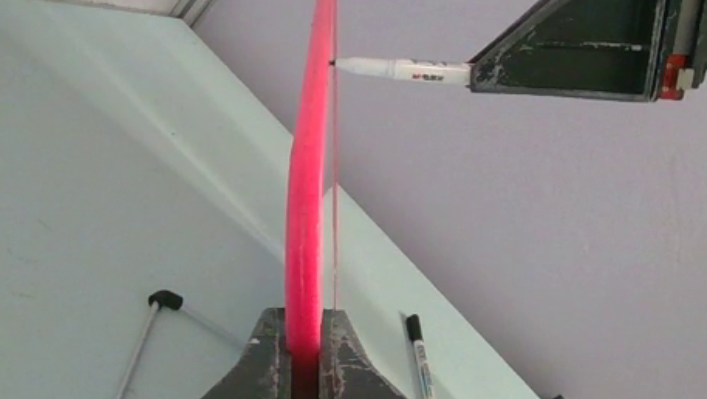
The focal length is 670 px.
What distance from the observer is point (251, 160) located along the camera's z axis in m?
0.73

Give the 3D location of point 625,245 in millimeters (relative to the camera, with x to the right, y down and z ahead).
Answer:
(329, 56, 821)

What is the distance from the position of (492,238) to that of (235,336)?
0.46 m

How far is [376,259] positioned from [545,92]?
0.48 m

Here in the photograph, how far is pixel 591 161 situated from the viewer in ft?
2.67

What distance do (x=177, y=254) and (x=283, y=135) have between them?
385mm

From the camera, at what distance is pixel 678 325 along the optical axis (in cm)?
82.0

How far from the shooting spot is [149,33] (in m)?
0.79

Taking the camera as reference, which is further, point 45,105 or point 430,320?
point 430,320

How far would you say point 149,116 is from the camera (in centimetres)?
63.6

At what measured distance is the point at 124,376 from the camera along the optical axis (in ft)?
1.24

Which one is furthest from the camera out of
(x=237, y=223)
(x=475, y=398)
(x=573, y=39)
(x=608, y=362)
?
(x=608, y=362)

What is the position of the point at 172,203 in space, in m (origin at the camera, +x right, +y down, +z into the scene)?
(-0.153, 0.004, 0.554)

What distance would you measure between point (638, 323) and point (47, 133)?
705 mm

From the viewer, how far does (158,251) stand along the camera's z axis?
1.613 ft

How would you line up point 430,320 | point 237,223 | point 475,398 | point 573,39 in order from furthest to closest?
point 430,320
point 475,398
point 237,223
point 573,39

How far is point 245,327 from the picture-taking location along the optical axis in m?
0.50

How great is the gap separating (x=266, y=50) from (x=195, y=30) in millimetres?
114

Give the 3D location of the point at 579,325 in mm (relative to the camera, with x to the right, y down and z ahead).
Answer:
(286, 161, 852)

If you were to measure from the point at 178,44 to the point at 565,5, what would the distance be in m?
0.60

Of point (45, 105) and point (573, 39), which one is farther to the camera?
point (45, 105)

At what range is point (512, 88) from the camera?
32.8cm

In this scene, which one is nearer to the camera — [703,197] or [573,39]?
[573,39]
